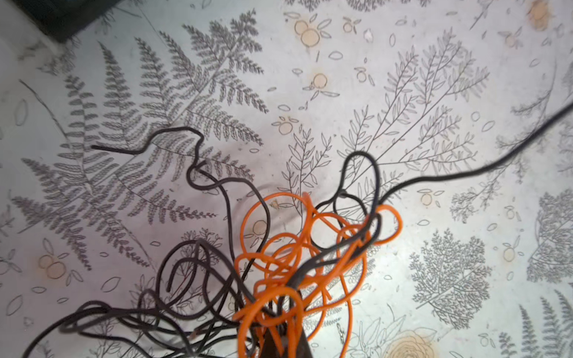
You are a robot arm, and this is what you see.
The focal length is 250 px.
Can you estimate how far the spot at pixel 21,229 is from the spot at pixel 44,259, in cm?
1.8 cm

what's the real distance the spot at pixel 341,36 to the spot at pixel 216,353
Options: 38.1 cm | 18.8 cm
18.8 cm

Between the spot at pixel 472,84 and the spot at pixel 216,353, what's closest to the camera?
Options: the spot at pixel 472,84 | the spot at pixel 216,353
the spot at pixel 216,353

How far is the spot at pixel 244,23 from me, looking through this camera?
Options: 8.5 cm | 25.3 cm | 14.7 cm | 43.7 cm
14.7 cm

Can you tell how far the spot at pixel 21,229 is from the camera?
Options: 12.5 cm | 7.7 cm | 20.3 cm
12.5 cm

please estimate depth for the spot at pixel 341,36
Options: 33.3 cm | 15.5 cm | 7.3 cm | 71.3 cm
15.5 cm

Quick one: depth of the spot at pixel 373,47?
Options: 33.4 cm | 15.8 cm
15.8 cm

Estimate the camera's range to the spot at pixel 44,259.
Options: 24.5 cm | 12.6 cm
12.6 cm

